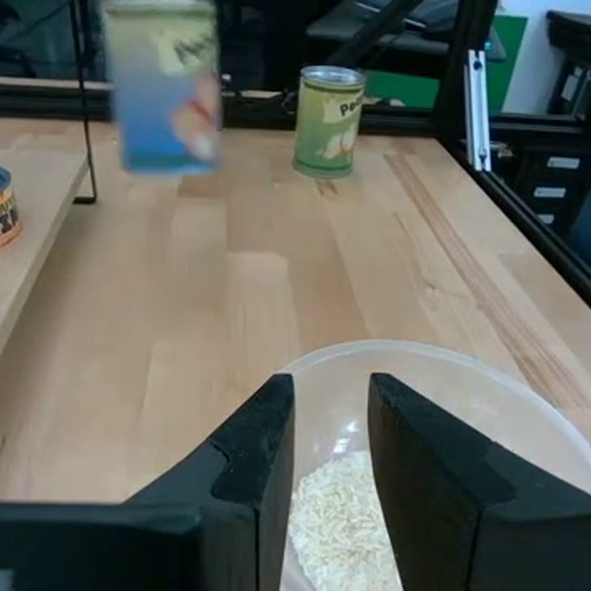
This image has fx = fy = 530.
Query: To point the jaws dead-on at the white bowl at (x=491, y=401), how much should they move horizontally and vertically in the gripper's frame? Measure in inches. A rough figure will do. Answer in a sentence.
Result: The sideways and vertical offset from the gripper's axis to the white bowl at (x=491, y=401) is 4 inches right and 3 inches down.
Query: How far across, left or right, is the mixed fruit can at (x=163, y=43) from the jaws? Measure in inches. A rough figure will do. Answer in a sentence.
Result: The arm's lateral step to align the jaws with the mixed fruit can at (x=163, y=43) is 3 inches left.
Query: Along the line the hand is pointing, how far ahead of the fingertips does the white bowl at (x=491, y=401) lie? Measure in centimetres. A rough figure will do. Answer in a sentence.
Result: Depth-wise, along the approach, the white bowl at (x=491, y=401) lies in front of the fingers by 13 centimetres.
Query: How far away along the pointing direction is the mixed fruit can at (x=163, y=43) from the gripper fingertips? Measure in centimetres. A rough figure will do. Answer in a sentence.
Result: Along the tool axis, the mixed fruit can at (x=163, y=43) sits beyond the tool tip by 24 centimetres.
